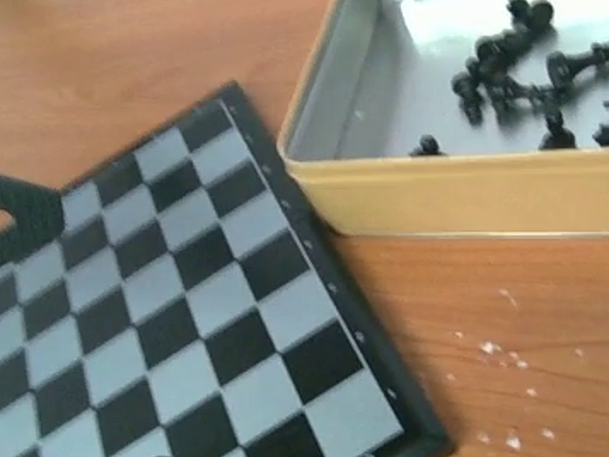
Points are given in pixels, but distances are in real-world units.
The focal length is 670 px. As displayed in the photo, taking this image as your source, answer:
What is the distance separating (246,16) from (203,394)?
0.310 meters

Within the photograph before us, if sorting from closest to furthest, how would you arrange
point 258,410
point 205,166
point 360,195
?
1. point 258,410
2. point 360,195
3. point 205,166

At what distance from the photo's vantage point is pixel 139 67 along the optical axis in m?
0.533

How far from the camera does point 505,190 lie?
0.279m

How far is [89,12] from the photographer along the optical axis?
0.621 meters

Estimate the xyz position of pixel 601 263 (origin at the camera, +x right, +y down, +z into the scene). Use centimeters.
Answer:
(13.0, 1.5, 28.0)

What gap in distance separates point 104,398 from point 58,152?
0.237 metres

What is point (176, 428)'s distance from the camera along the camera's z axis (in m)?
0.305

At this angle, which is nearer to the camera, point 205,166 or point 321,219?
point 321,219

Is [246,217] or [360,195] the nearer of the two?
[360,195]

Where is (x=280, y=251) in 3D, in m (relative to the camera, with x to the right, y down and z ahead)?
(-0.011, 0.012, 0.341)

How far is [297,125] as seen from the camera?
0.337 meters

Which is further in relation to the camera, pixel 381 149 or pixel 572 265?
pixel 381 149

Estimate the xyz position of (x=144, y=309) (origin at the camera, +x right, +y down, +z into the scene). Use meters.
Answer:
(-0.082, 0.043, 0.357)

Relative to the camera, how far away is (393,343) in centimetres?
28.4

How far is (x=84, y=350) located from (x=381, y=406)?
0.170 metres

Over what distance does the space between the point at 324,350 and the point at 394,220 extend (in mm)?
73

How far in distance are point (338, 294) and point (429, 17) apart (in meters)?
0.205

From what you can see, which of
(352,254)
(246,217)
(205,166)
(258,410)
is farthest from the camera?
(205,166)

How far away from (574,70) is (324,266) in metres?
0.160

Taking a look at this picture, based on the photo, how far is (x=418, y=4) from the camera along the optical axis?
427mm

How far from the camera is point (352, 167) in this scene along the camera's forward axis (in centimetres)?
29.8

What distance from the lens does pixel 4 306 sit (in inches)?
16.01
